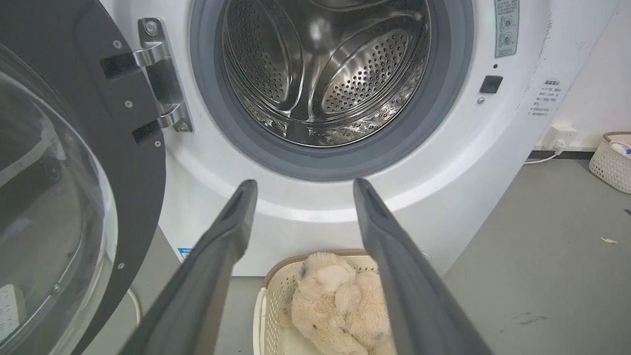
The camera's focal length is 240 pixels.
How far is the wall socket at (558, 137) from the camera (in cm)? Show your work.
Physical size ≈ 10.9 cm
Opposite edges: (551, 149), (567, 125)
Size in pixels = sqrt((567 - 551)^2 + (149 - 125)^2) = 29 px
Depth = focal length * physical size / size in pixels = 240 * 10.9 / 29 = 90.2 cm
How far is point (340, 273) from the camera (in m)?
0.443
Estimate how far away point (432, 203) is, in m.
0.403
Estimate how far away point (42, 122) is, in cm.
18.0
